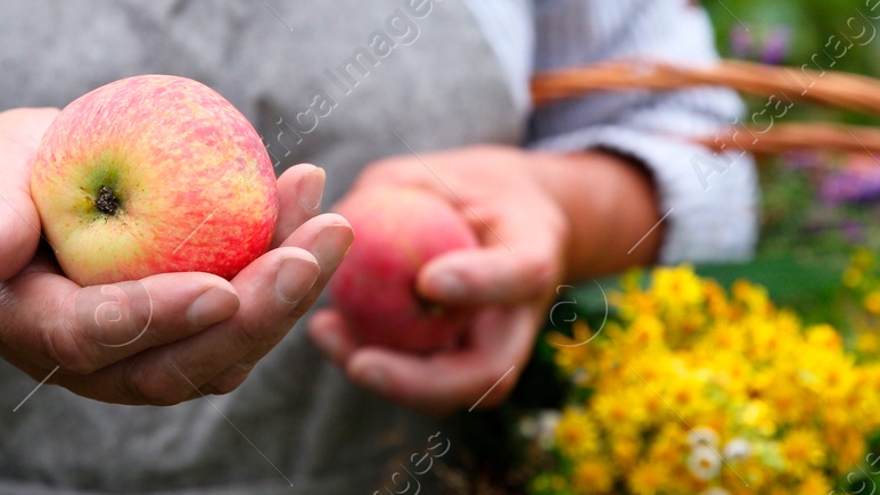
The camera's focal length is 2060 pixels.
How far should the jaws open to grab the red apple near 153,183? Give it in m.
0.072 m
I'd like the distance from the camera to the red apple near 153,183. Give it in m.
0.603 m
